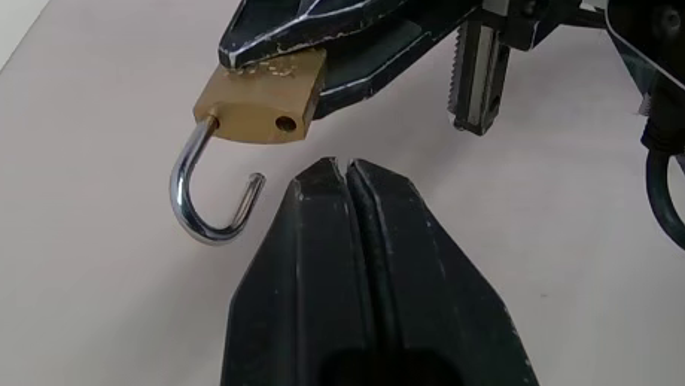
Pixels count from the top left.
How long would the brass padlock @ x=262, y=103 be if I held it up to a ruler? The longest visible dimension of the brass padlock @ x=262, y=103 is 0.027 m.
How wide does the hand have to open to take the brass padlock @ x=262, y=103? Edge to edge, the brass padlock @ x=262, y=103 spans 0.017 m.
